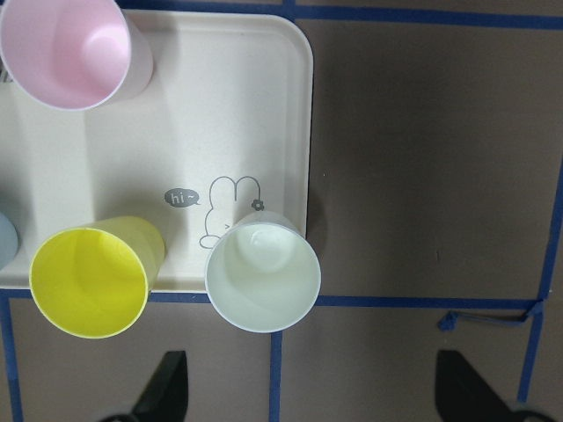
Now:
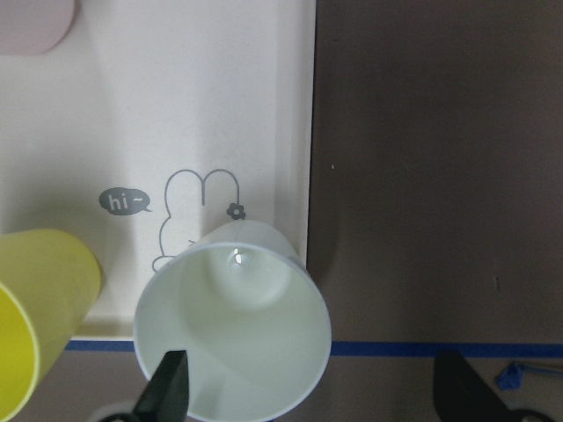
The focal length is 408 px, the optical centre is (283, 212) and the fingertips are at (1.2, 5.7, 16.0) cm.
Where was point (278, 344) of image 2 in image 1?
[286, 290]
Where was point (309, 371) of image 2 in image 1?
[305, 303]
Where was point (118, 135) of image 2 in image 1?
[178, 153]
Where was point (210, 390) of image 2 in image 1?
[244, 314]
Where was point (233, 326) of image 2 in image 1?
[255, 281]
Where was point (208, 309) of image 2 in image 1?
[239, 271]
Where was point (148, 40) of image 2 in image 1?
[200, 90]
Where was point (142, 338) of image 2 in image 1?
[209, 280]
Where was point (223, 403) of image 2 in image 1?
[251, 320]
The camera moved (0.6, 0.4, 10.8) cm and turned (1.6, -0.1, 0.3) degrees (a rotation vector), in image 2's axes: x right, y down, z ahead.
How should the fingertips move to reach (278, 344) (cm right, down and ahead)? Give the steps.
Match in image 1: (286, 290)
Lens distortion: small
Without the rotation = (286, 290) rotated by (-1.6, 0.1, -0.3) degrees = (287, 302)
Disparity in y = 302 - 344 = -42 px
Pixels from centre = 302 - 212 = 90 px
Depth = (focal length * move down - pixels from centre * move ahead) / disparity = (408 * 0.4 - 90 * 10.8) / (-42) = (163.2 - 972) / (-42) = -808.8 / (-42) = 19.3 cm
Right of the camera = (x - centre x) * depth / focal length = (278 - 283) * 19.3 / 408 = -0.2 cm
Down from the camera = (y - centre y) * depth / focal length = (344 - 212) * 19.3 / 408 = 6.2 cm
Offset = (right, down, depth) - fingertips = (-0.2, 6.2, 19.3) - (1.2, 5.7, 16.0) = (-1.4, 0.5, 3.3) cm
Between the fingers? no
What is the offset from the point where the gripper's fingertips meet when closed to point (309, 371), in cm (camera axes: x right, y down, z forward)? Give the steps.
Match in image 1: (305, 303)
Lens distortion: small
Without the rotation = (305, 303) rotated by (-1.6, 0.1, -0.3) degrees = (306, 315)
Disparity in y = 315 - 371 = -56 px
Pixels from centre = 315 - 212 = 103 px
Depth = (focal length * move down - pixels from centre * move ahead) / disparity = (408 * 0.4 - 103 * 10.8) / (-56) = (163.2 - 1112.4) / (-56) = -949.2 / (-56) = 16.9 cm
Right of the camera = (x - centre x) * depth / focal length = (309 - 283) * 16.9 / 408 = 1.1 cm
Down from the camera = (y - centre y) * depth / focal length = (371 - 212) * 16.9 / 408 = 6.6 cm
Offset = (right, down, depth) - fingertips = (1.1, 6.6, 16.9) - (1.2, 5.7, 16.0) = (-0.1, 0.9, 0.9) cm
Between the fingers? maybe
